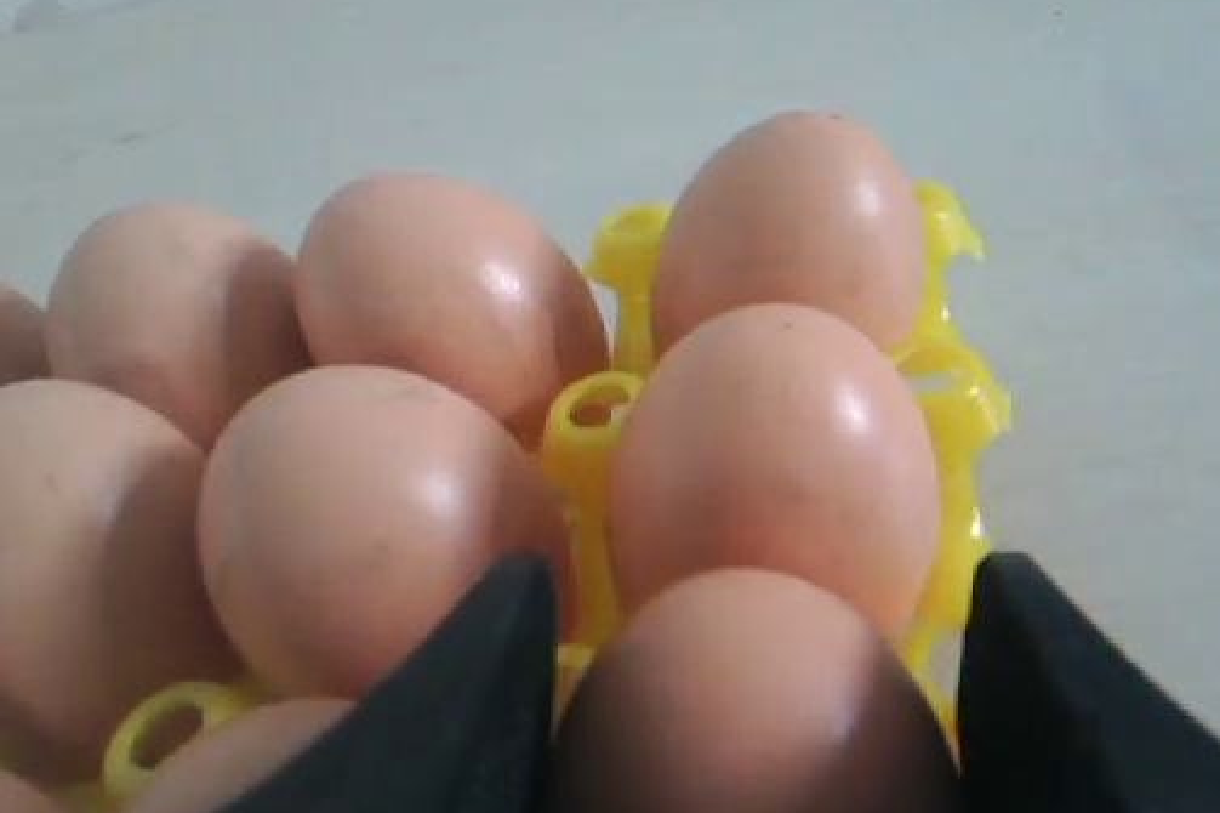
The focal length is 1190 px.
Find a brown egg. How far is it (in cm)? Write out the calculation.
Location: (753, 794)
Edge pixels: (551, 762), (951, 762)
Span in pixels = 951 − 551 = 400 px
Physical span ≈ 2.7 cm
Depth = focal length × physical span ÷ span in pixels = 1190 × 2.7 ÷ 400 = 8.0 cm
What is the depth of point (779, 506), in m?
0.14
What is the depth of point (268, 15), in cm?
42.6
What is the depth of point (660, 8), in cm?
37.6
